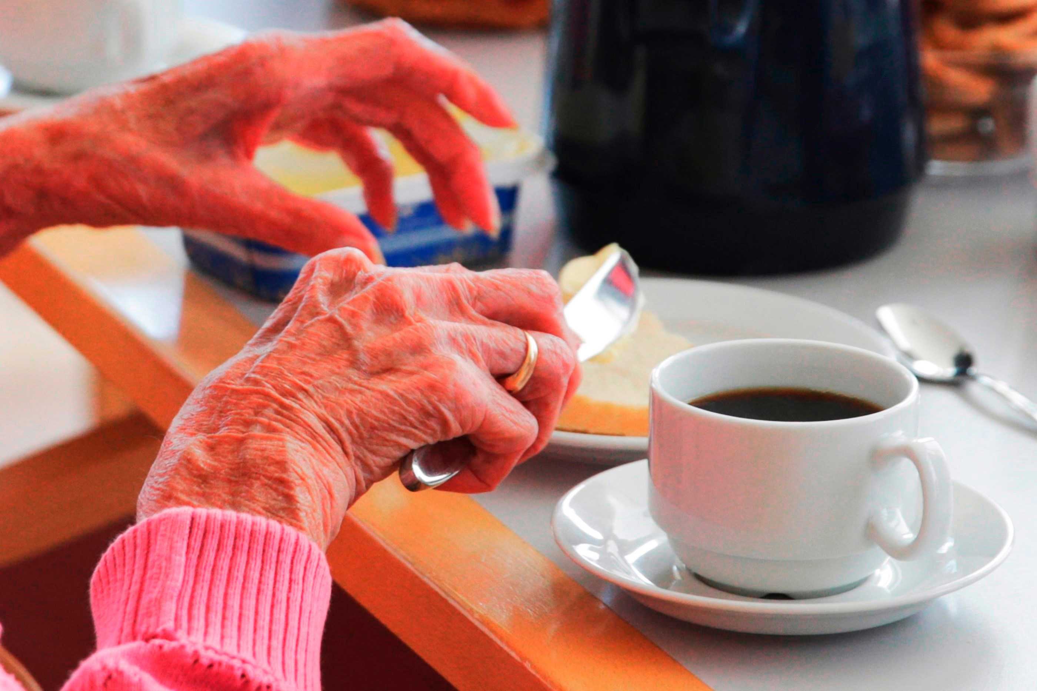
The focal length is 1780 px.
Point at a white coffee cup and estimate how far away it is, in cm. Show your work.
Position in the image: (793, 469)
Endpoints: (650, 440), (951, 502)
Span in pixels = sqrt((951 - 650)^2 + (502 - 440)^2) = 307 px
True span ≈ 9.6 cm
Distance from the camera = focal length * true span / span in pixels = 1780 * 9.6 / 307 = 55.7 cm
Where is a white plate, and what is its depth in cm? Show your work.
Position in the image: (673, 591)
Endpoints: (558, 545), (1003, 560)
Span in pixels = sqrt((1003 - 558)^2 + (560 - 545)^2) = 445 px
True span ≈ 14.4 cm
Distance from the camera = focal length * true span / span in pixels = 1780 * 14.4 / 445 = 57.6 cm
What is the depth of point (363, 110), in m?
0.805
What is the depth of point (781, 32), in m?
0.792
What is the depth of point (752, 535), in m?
0.552
